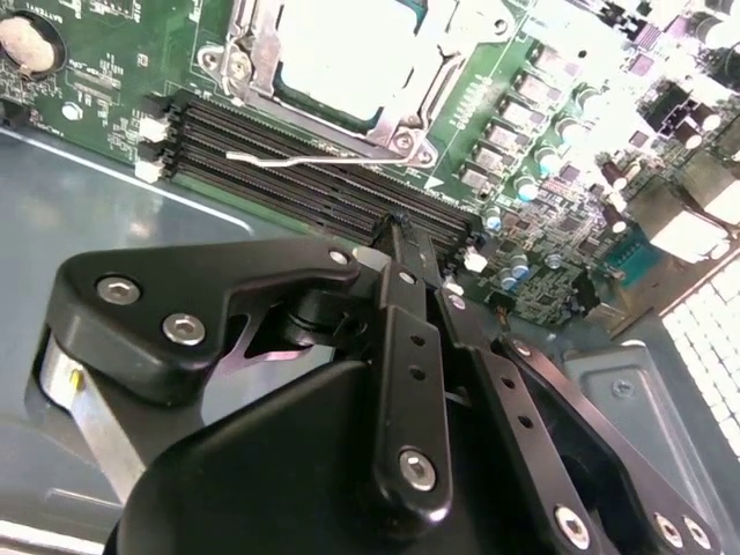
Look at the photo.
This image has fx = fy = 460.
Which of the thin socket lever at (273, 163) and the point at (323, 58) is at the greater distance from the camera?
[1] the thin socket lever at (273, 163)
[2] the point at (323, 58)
[1]
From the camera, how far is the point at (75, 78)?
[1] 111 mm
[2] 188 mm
[2]
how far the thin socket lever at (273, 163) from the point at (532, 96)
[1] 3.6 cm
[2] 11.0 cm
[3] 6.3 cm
[2]
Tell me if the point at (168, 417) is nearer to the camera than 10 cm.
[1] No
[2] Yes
[2]
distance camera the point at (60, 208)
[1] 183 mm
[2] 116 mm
[1]
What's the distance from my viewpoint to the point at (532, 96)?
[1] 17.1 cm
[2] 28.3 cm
[1]
